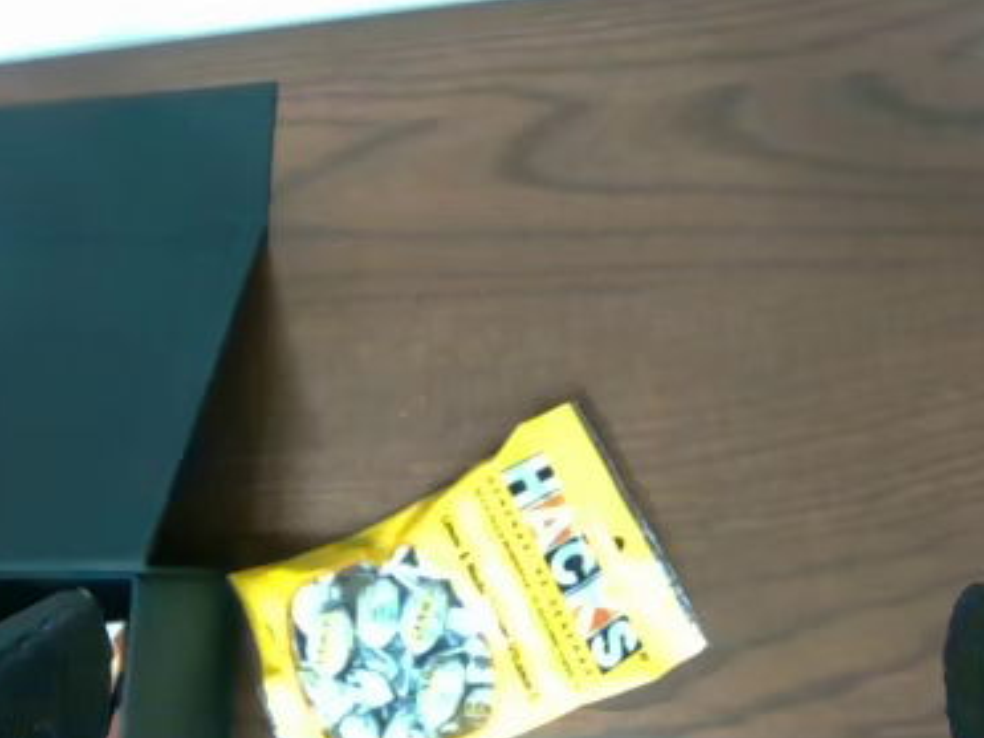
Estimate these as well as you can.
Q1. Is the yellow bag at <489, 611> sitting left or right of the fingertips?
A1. I'd say left.

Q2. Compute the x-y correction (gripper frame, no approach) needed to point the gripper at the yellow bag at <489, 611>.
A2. Go 0.011 m to the left and 0.168 m down.

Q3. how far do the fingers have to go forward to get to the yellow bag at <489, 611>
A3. Approx. 0.192 m.

